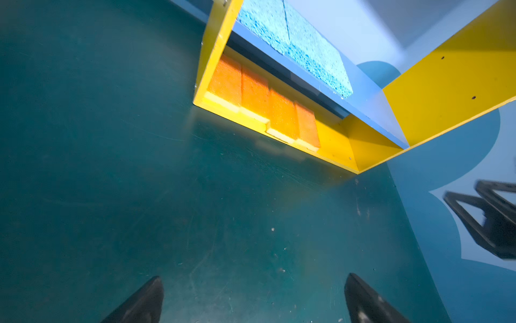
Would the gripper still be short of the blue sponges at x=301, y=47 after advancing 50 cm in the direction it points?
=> no
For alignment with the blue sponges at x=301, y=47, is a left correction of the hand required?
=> no
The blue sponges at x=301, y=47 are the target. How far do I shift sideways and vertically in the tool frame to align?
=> right: 7.1 cm, up: 12.4 cm
